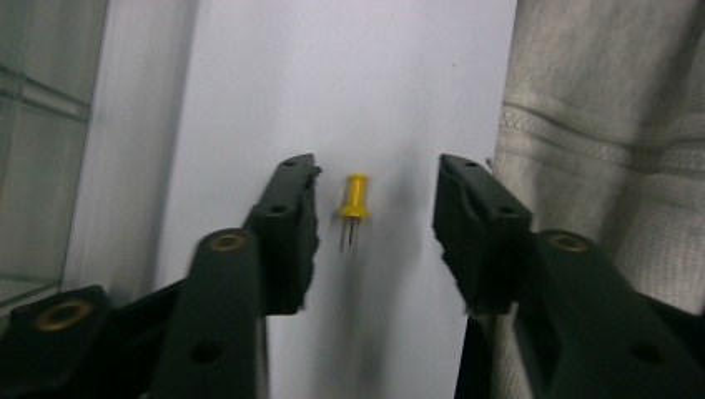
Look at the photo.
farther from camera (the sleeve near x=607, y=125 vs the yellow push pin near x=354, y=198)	sleeve
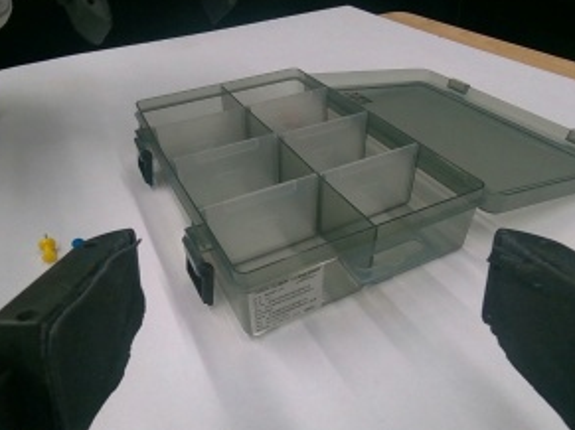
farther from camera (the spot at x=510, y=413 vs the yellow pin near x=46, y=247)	yellow pin near x=46, y=247
